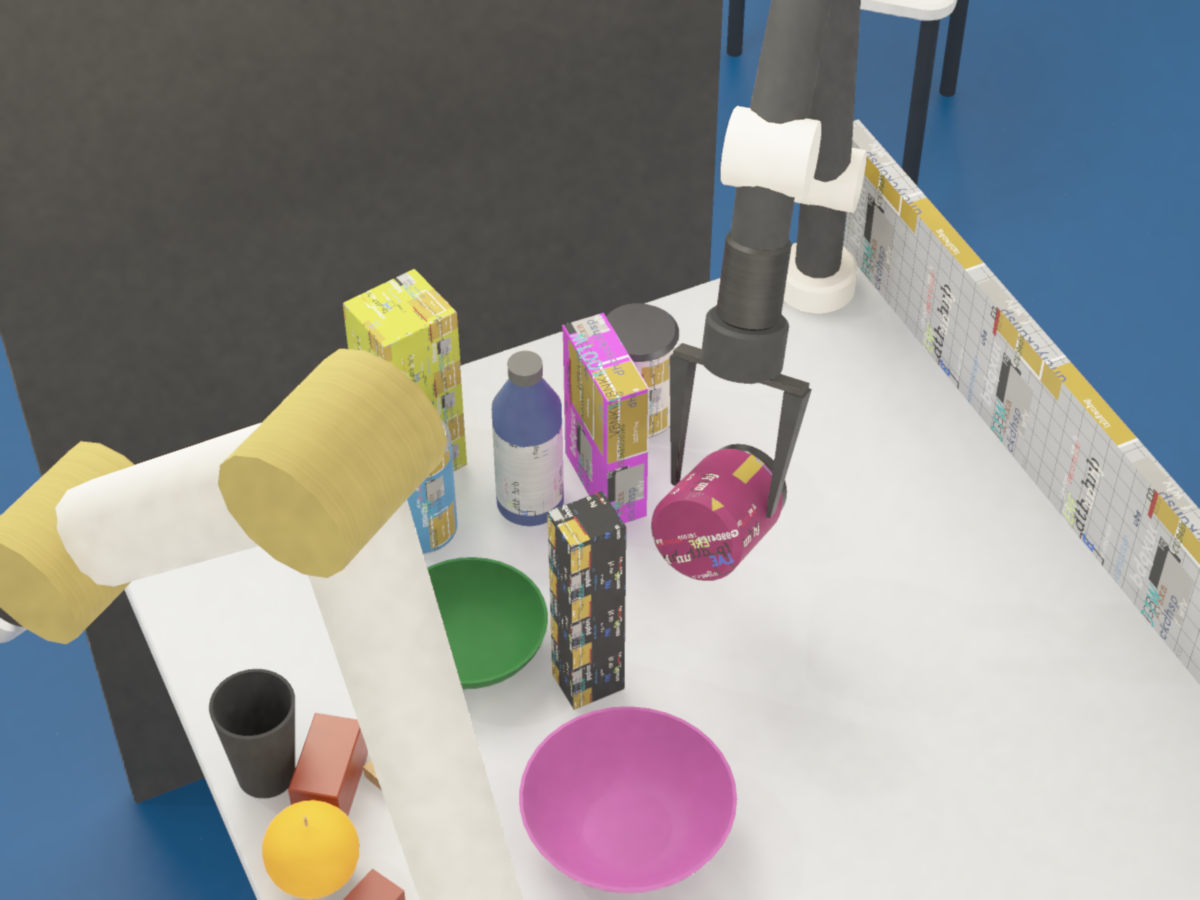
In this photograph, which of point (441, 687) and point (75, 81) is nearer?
point (441, 687)

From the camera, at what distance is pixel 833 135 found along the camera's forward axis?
197.6cm

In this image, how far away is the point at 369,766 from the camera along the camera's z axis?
5.831ft

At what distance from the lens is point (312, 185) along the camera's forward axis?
2253 mm

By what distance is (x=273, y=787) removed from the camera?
1762 millimetres

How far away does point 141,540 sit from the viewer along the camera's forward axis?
3.916 ft

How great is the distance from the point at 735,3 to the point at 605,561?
2261 millimetres

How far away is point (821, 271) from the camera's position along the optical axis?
6.967 ft

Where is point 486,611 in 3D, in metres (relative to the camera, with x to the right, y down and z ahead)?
(-0.098, 0.139, 1.895)

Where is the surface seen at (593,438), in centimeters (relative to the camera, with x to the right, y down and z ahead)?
(-0.6, -1.0, 191.6)

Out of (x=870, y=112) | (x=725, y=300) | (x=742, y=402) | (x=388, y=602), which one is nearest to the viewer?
(x=388, y=602)

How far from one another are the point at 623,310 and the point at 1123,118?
2016 mm

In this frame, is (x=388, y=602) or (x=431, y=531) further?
(x=431, y=531)

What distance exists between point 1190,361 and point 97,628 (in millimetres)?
1723

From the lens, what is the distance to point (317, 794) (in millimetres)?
1719

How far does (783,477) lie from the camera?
5.804 ft

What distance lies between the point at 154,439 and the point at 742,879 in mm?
968
